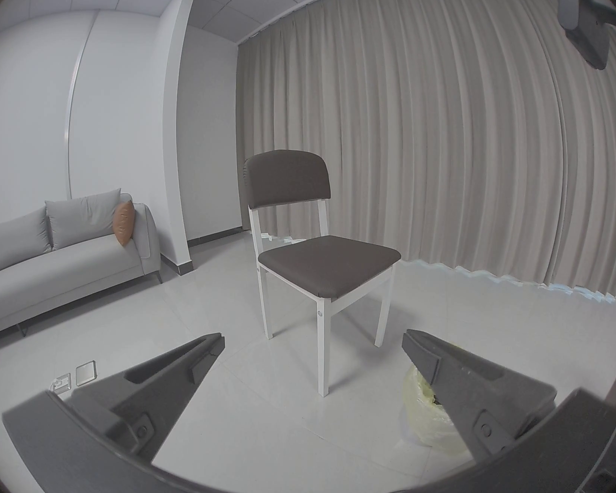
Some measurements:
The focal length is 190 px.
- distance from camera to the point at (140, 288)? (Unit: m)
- 1.209 meters
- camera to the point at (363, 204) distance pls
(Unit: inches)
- 66.2 inches
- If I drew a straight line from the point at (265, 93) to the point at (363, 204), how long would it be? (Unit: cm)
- 180.7 centimeters
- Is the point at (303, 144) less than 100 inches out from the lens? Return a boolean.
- true
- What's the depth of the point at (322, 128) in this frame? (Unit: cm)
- 171.2 centimeters
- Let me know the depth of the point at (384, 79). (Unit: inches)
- 49.4 inches
